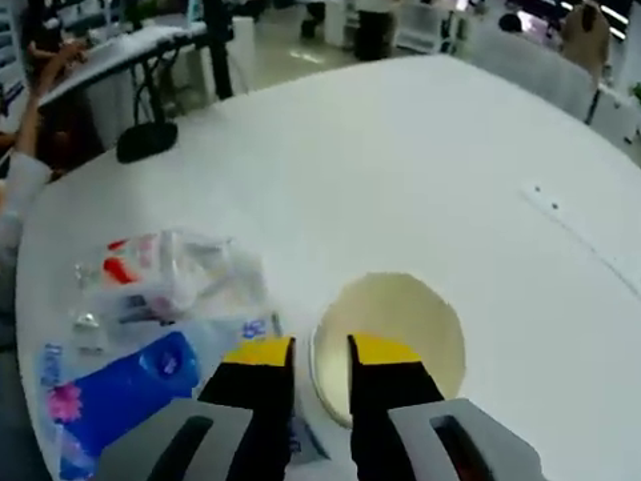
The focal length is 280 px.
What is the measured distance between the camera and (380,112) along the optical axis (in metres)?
0.399

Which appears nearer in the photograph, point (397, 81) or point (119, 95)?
point (397, 81)

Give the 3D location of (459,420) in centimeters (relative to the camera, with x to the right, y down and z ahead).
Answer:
(3.5, 4.6, 5.4)

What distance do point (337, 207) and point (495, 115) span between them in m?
0.417

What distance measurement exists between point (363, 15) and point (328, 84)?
9.083 ft

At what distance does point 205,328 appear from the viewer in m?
0.172

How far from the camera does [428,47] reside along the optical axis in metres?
2.088

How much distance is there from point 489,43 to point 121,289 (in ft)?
3.618

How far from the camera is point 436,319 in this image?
0.367ft

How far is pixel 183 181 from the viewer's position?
0.287 m

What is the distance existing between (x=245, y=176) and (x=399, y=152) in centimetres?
18.5

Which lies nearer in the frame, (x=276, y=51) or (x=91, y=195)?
(x=91, y=195)

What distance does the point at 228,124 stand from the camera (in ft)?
1.212

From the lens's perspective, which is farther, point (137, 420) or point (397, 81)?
point (397, 81)

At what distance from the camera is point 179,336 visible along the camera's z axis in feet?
0.484

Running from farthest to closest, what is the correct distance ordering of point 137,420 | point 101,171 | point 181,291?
1. point 101,171
2. point 181,291
3. point 137,420

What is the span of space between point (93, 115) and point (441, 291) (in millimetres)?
1856

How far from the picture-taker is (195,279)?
17.1 cm

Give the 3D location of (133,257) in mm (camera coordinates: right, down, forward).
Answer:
(-121, 14, 155)

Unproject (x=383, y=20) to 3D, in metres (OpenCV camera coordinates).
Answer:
(0.692, -2.286, 2.263)

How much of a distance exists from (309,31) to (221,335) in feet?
14.278

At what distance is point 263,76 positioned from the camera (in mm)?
2372

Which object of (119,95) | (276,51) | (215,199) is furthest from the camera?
(276,51)
